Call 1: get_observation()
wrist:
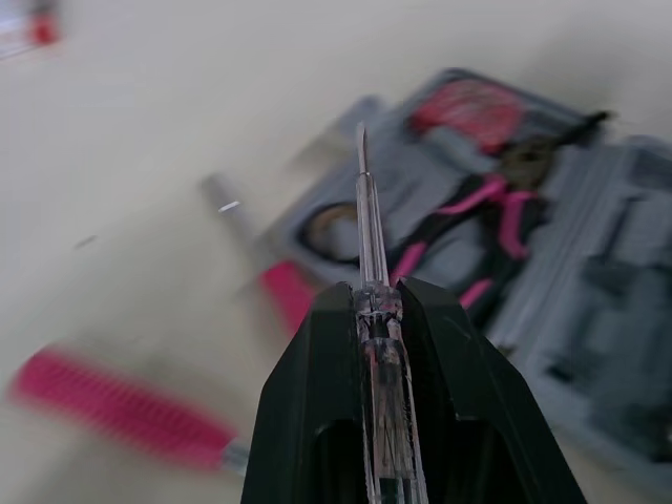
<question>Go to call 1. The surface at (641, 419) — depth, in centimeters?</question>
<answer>17.3 cm</answer>
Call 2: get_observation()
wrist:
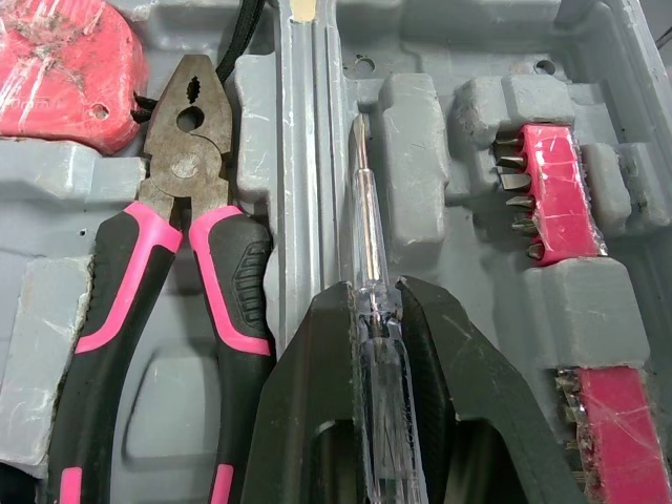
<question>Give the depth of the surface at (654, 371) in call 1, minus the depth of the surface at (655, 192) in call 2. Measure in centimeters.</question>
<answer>5.6 cm</answer>
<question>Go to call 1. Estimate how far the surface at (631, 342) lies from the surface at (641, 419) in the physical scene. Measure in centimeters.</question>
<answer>3.6 cm</answer>
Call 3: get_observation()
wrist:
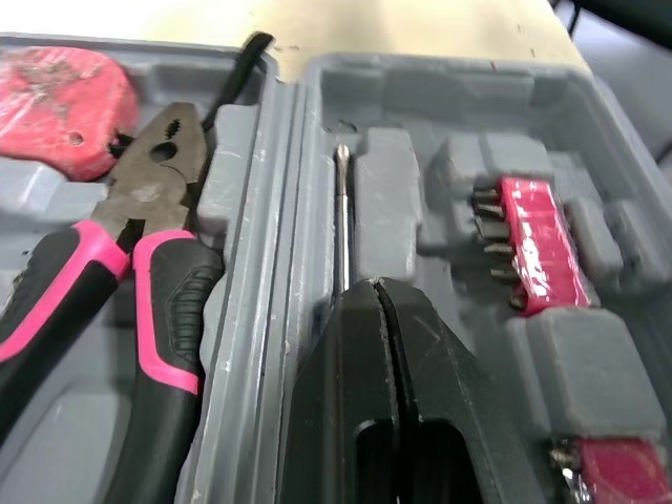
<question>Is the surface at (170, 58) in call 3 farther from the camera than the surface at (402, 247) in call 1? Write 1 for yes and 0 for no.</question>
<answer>0</answer>
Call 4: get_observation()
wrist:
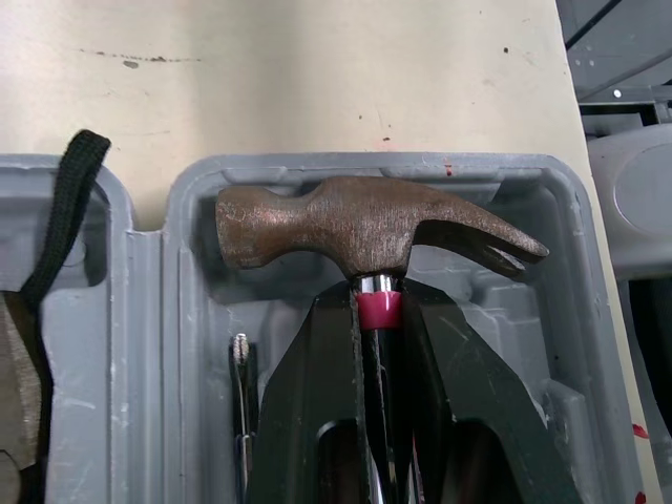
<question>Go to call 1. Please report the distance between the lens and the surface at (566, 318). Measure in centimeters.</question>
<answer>19.3 cm</answer>
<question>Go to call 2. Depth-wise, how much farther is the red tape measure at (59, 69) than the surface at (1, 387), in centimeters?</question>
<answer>2.1 cm</answer>
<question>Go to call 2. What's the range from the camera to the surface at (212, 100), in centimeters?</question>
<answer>13.2 cm</answer>
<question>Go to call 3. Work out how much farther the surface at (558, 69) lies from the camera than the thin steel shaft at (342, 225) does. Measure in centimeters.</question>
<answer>3.7 cm</answer>
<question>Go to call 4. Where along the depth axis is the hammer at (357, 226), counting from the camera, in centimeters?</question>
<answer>9.5 cm</answer>
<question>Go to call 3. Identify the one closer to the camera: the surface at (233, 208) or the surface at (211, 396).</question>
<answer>the surface at (211, 396)</answer>
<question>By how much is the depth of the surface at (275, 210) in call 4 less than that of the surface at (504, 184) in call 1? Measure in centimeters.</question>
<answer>13.7 cm</answer>
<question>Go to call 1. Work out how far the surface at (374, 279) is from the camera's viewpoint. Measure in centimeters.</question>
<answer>9.9 cm</answer>
